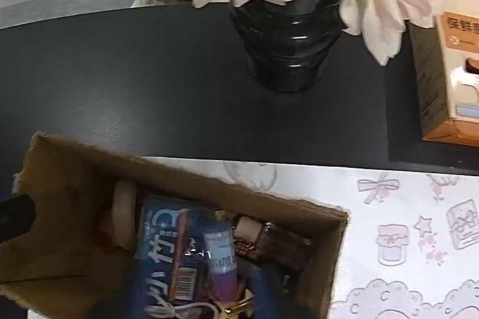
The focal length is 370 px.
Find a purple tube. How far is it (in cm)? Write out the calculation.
Location: (218, 235)
Endpoints: (216, 220), (227, 303)
Apparent span = √((227 - 216)² + (303 - 220)²) = 84 px
Actual span ≈ 6.6 cm
Distance from the camera = focal length × actual span / apparent span = 370 × 6.6 / 84 = 29.1 cm
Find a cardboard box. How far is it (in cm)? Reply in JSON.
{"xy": [52, 270], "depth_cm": 26.9}
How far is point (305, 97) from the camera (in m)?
0.331
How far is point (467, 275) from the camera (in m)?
0.270
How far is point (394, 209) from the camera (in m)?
0.296
